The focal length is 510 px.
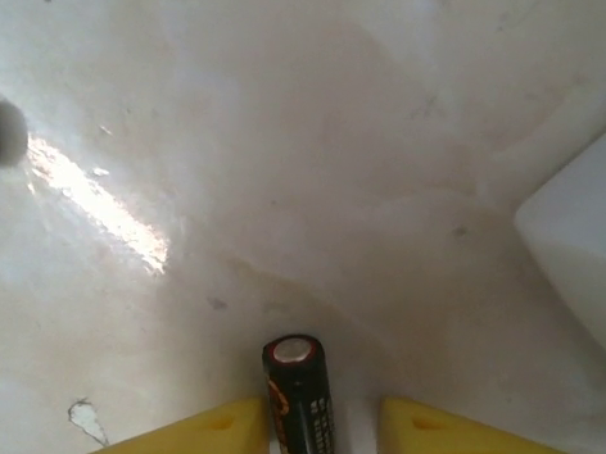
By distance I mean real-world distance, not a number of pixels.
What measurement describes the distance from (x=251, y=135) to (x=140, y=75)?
0.056 feet

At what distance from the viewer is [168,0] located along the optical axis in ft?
0.221

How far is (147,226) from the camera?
0.079 metres

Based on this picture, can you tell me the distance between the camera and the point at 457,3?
2.60 inches

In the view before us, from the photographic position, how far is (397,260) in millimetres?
80

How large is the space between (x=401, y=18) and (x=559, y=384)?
68 mm

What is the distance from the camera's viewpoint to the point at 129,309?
0.085 m

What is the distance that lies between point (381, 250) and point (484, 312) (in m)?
0.021

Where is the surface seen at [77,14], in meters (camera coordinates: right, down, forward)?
(-0.030, -0.028, 0.068)

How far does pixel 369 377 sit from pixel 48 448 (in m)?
0.063

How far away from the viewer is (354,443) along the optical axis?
9.4cm

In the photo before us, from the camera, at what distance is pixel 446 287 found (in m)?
0.082

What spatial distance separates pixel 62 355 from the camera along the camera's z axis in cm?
8.9

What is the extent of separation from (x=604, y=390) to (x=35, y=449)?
10.7 centimetres

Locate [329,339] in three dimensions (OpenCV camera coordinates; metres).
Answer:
(0.005, 0.019, 0.086)

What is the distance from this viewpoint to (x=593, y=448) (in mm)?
93

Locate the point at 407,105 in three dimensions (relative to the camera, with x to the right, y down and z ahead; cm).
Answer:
(1.5, -1.7, 7.1)
